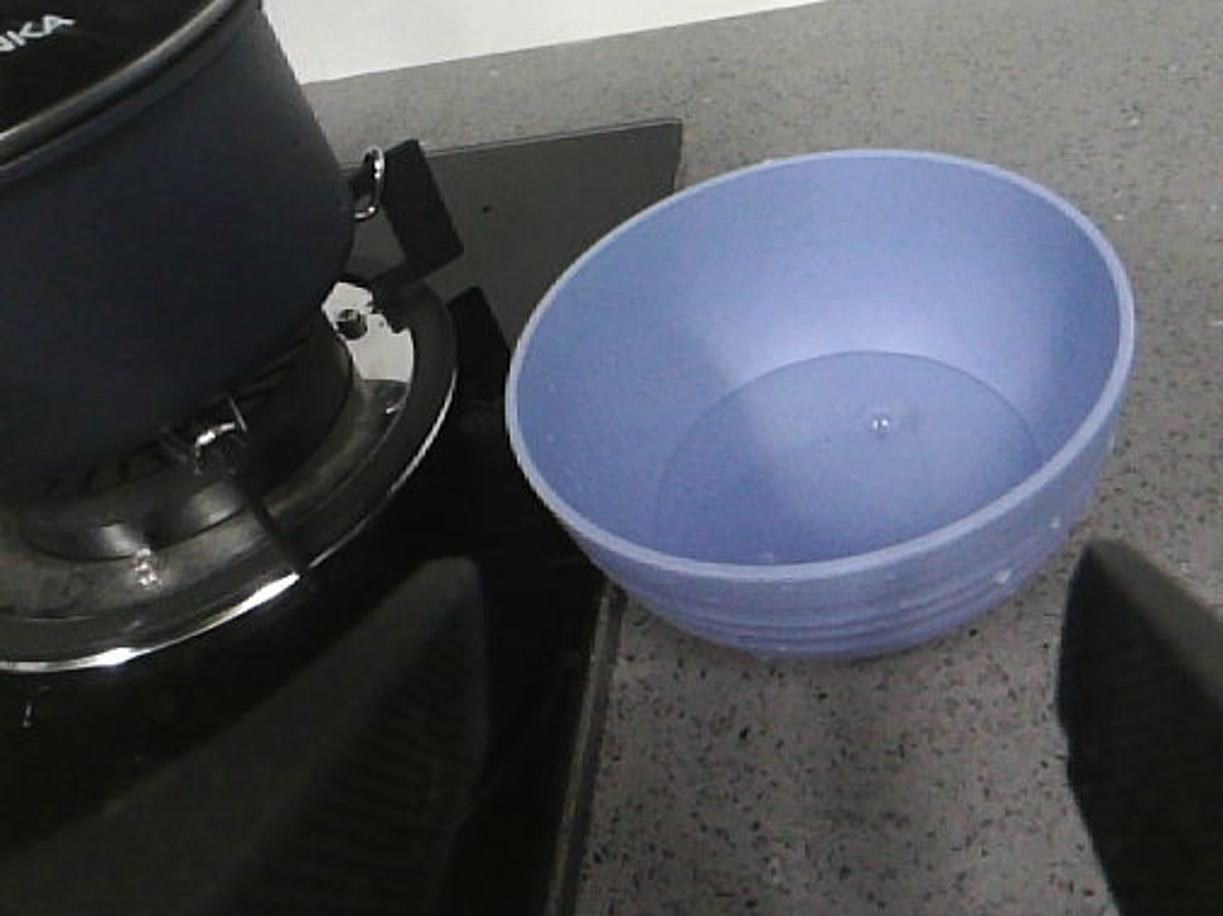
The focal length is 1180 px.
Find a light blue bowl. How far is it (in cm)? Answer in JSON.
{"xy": [813, 404], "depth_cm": 34.8}
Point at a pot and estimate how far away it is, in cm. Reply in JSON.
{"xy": [175, 192], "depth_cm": 28.0}
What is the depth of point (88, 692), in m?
0.324
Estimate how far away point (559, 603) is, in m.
0.320
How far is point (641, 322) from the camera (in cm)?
33.3
